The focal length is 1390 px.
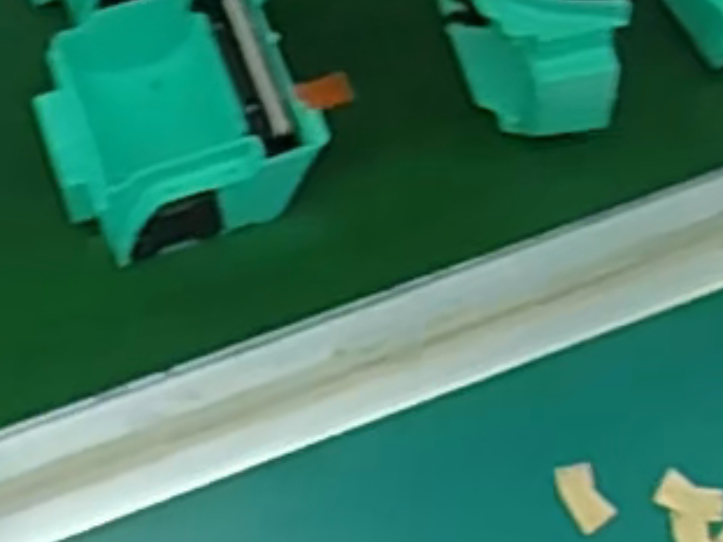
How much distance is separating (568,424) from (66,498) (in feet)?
0.503

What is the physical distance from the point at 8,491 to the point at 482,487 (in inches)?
5.60

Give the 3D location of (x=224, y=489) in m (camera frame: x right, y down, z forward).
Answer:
(-0.042, 0.067, 0.431)

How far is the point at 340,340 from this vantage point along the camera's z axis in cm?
43.8

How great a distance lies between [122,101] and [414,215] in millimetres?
100

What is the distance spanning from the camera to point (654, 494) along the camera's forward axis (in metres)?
0.413

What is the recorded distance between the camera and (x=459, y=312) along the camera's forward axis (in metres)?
0.436

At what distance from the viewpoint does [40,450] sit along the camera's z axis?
435 millimetres

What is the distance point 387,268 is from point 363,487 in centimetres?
7.4

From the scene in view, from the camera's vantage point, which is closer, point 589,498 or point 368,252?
point 589,498

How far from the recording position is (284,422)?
0.433m

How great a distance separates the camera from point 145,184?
432 mm

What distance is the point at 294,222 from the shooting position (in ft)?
1.536

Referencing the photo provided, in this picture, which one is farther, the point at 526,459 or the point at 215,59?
the point at 215,59

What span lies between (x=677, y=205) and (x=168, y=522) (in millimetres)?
190

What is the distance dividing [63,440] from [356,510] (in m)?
0.092

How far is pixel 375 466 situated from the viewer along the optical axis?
42.7 centimetres

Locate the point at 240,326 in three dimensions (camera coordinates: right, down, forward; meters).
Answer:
(-0.039, 0.018, 0.457)

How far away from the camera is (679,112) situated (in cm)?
46.5

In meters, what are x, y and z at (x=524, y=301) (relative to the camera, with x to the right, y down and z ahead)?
(0.051, 0.010, 0.434)
